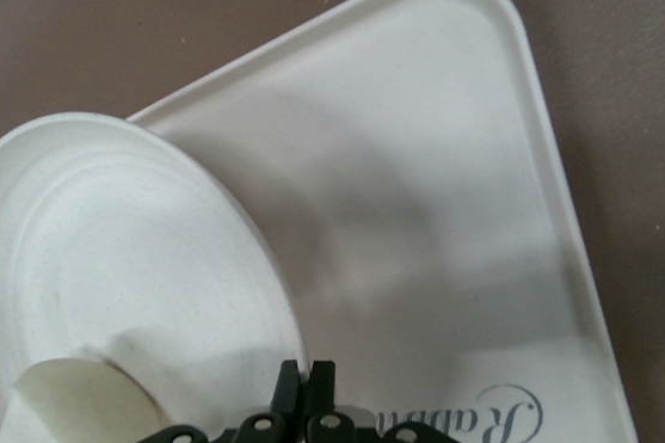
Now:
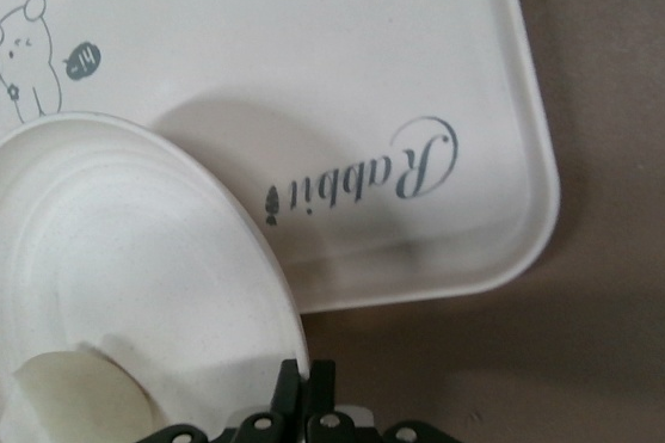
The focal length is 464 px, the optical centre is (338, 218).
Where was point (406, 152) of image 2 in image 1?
[492, 410]
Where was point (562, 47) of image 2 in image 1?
[644, 350]
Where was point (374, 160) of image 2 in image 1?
[460, 411]
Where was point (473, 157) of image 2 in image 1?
[558, 426]
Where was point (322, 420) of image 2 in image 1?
on the gripper
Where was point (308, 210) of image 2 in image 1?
hidden
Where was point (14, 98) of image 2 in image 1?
hidden
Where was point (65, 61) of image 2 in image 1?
hidden
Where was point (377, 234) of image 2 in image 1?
out of view
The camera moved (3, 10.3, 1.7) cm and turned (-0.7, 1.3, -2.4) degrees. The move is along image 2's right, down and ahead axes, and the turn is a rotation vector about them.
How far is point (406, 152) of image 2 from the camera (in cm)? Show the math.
Match in image 1: (492, 410)
Lens distortion: small
With the camera's turn undone = (492, 410) rotated by (0.7, -1.3, 2.4) degrees = (472, 408)
Parallax in y = 408 - 152 = 256 px
Pixels from centre = 408 - 218 = 190 px
Depth = (focal length · move down - pixels from centre · move ahead) / parallax = (464 · 10.3 - 190 · 1.7) / 256 = (4779.2 - 323) / 256 = 4456.2 / 256 = 17.4 cm
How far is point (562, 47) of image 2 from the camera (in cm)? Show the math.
Match in image 1: (644, 350)
Lens distortion: small
With the camera's turn undone = (644, 350) rotated by (0.7, -1.3, 2.4) degrees = (623, 354)
Parallax in y = 354 - 47 = 307 px
Pixels from centre = 354 - 218 = 136 px
Depth = (focal length · move down - pixels from centre · move ahead) / parallax = (464 · 10.3 - 136 · 1.7) / 307 = (4779.2 - 231.2) / 307 = 4548 / 307 = 14.8 cm
